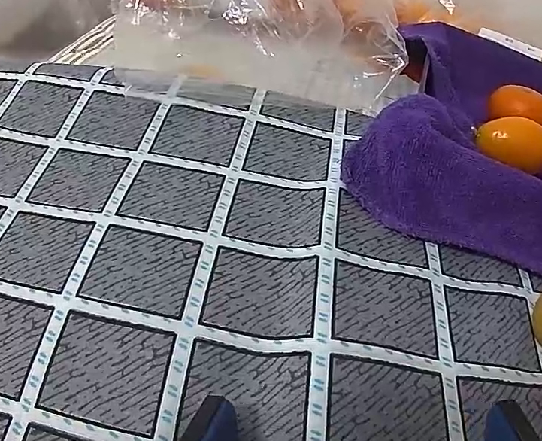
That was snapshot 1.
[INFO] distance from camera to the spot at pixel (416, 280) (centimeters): 16.0
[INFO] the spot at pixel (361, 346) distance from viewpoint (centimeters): 13.5
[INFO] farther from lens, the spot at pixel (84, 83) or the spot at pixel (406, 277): spot at pixel (84, 83)
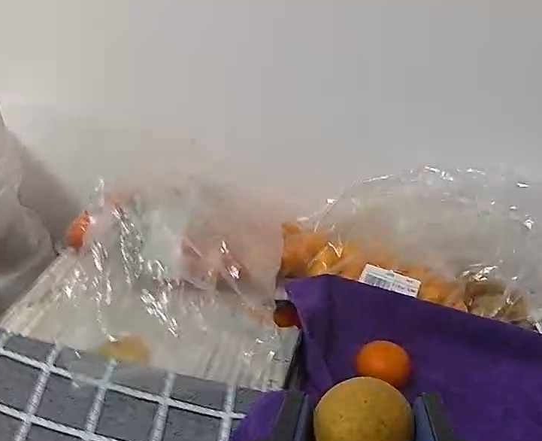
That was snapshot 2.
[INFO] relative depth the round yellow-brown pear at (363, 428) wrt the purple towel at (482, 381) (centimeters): -24.9
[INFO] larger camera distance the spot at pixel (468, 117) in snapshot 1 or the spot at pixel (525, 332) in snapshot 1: spot at pixel (468, 117) in snapshot 1
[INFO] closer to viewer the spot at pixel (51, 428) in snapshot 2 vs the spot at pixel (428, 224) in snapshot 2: spot at pixel (51, 428) in snapshot 2
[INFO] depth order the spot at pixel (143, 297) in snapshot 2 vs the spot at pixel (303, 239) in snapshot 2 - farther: spot at pixel (303, 239) in snapshot 2
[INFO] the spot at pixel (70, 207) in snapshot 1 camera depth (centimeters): 16.9
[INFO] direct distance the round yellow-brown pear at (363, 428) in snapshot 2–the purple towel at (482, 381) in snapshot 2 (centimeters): 30.8
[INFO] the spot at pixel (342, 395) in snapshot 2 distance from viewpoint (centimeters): 10.3
